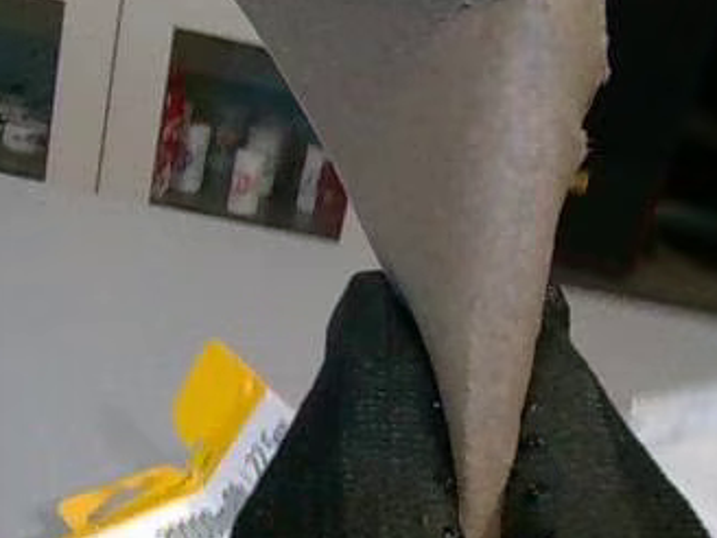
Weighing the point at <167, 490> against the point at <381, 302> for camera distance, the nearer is the point at <381, 302>.
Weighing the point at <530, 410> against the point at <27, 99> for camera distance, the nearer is the point at <530, 410>.
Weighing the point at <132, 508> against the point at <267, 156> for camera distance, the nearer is the point at <132, 508>.
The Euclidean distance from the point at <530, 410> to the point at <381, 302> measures 16mm.
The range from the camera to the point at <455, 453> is 64mm.
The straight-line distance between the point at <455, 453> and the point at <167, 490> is 219mm.
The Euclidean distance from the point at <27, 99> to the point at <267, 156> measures 283mm.
